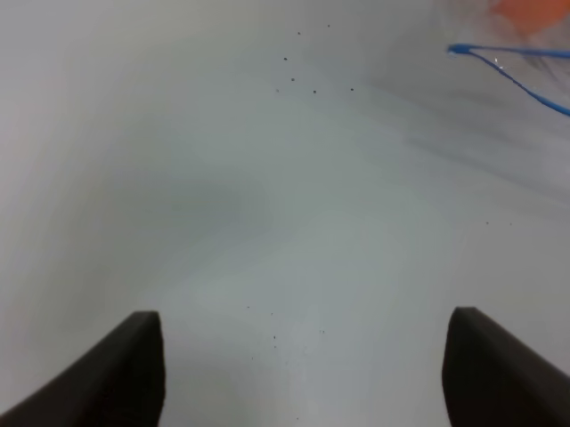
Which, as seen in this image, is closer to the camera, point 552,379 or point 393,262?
point 552,379

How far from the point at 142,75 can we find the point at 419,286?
11.21 inches

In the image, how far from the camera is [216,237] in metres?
0.41

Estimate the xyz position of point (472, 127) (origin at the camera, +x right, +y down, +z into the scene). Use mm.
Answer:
(157, -69, 455)

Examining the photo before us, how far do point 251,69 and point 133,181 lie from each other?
0.457 feet

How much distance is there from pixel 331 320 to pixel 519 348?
0.30 m

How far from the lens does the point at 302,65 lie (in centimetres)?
47.0

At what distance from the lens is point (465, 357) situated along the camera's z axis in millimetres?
108

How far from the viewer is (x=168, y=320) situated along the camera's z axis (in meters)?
0.39

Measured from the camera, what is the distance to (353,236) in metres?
0.42

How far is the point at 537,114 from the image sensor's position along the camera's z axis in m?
0.46

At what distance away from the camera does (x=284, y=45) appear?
18.76 inches

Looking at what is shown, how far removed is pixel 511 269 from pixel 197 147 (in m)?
0.26

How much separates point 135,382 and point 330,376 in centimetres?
30.1

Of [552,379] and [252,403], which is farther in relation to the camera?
[252,403]

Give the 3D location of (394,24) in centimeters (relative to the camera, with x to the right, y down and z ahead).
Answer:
(10.0, -16.7, 48.9)

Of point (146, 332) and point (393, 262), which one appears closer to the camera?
point (146, 332)

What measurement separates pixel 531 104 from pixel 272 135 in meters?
0.22

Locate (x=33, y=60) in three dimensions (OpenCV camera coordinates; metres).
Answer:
(-0.211, -0.126, 0.461)

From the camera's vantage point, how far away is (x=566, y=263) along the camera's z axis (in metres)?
0.42

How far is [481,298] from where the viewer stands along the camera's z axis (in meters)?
0.41
